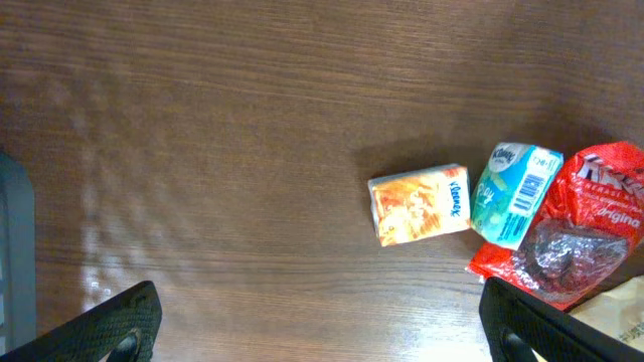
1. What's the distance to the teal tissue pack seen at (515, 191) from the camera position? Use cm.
23.2 cm
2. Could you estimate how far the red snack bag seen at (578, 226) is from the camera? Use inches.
10.0 in
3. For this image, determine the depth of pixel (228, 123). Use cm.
27.0 cm
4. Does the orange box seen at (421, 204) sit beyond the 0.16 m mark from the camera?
yes
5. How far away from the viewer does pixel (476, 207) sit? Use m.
0.258 m
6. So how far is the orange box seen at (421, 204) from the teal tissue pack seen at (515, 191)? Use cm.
6.7 cm
